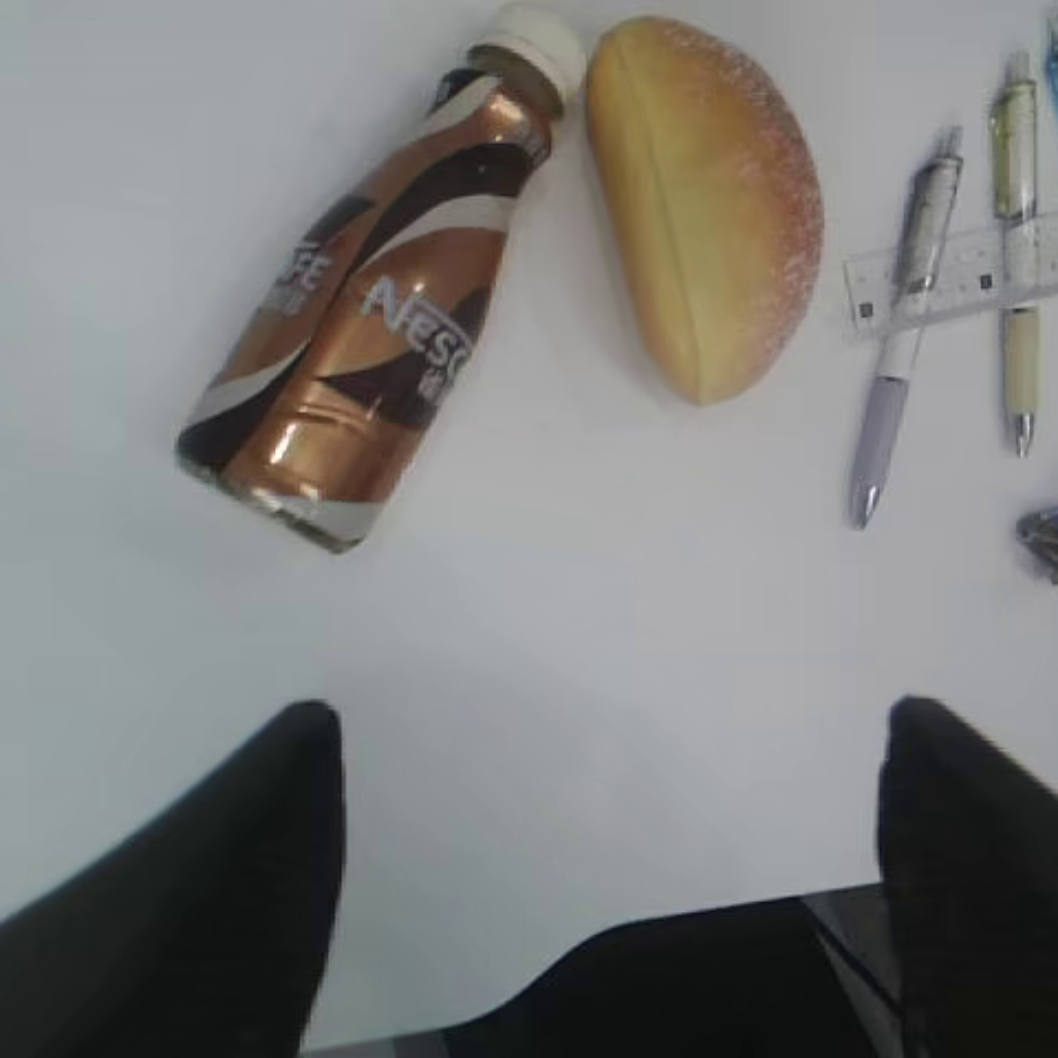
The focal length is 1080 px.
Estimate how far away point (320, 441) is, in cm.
28.4
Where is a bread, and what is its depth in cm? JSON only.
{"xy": [708, 177], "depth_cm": 31.4}
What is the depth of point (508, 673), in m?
0.36
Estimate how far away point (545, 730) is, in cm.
36.6
